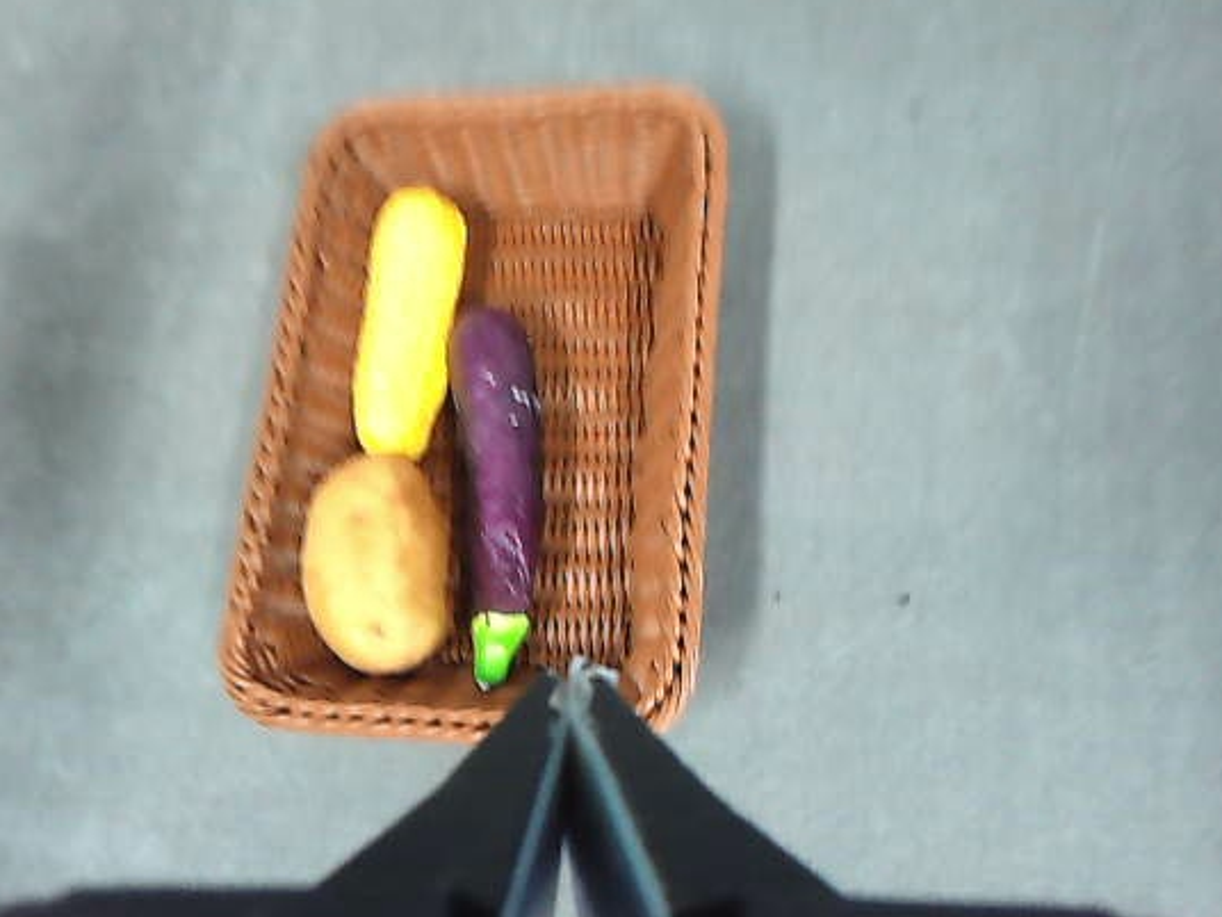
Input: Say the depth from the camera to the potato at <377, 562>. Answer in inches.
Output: 16.4 in
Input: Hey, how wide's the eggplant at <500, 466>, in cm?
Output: 3.2 cm
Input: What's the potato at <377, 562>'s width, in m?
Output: 0.061 m
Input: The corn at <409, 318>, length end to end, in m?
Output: 0.128 m
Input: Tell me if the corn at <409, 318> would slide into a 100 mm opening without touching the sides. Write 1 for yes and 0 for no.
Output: 1
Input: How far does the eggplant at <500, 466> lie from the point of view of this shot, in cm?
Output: 43.4 cm
